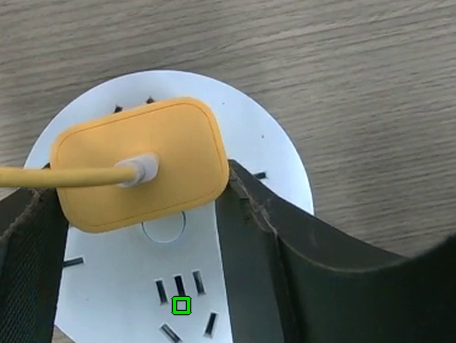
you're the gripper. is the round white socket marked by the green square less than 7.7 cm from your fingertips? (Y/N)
Y

